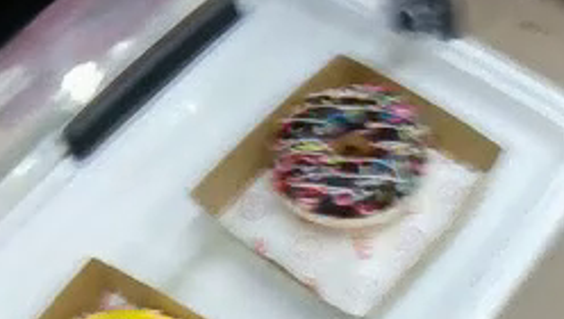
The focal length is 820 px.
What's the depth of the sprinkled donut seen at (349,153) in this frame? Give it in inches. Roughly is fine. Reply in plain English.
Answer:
The sprinkled donut seen at (349,153) sits 18 in from the camera.
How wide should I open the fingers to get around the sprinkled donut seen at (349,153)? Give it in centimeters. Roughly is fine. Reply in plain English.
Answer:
A gripper closing on the sprinkled donut seen at (349,153) needs an opening of about 9 cm.
